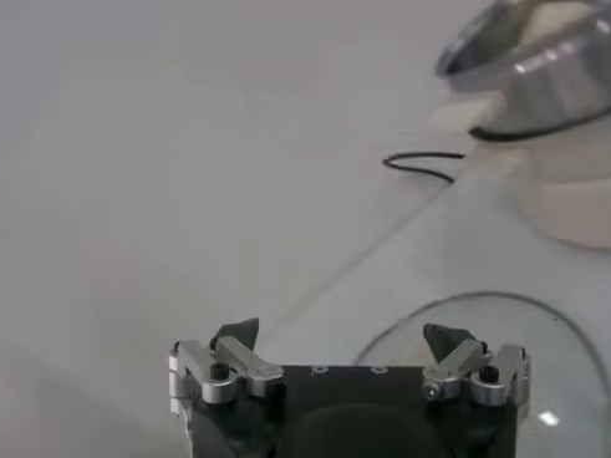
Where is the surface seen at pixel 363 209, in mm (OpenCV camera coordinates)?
(98, -32, 685)

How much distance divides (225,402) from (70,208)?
563mm

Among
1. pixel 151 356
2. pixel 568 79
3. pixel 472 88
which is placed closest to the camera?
pixel 568 79

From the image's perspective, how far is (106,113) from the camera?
58.6 cm

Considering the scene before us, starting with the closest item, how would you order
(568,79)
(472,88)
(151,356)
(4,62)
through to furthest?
(568,79) < (472,88) < (4,62) < (151,356)

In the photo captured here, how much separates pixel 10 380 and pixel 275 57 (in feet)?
2.105

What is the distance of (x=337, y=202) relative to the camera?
26.57 inches

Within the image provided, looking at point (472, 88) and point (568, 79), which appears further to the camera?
point (472, 88)

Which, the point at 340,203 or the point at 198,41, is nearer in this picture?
the point at 198,41

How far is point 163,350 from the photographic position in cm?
68.4

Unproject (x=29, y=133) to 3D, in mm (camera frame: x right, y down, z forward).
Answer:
(-380, -131, 573)

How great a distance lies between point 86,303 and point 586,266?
0.671 metres

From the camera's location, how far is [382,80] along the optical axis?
638mm

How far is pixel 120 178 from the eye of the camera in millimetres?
610

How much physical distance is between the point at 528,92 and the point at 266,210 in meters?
0.424

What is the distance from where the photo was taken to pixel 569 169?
0.347 meters

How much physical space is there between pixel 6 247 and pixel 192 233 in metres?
0.260

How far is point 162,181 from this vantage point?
622 mm

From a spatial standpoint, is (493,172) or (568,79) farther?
(493,172)

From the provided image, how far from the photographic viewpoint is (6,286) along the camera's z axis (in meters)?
0.617

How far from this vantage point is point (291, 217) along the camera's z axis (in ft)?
2.192

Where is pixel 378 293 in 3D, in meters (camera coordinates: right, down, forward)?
(0.105, 0.091, 0.583)

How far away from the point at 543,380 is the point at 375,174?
417 mm
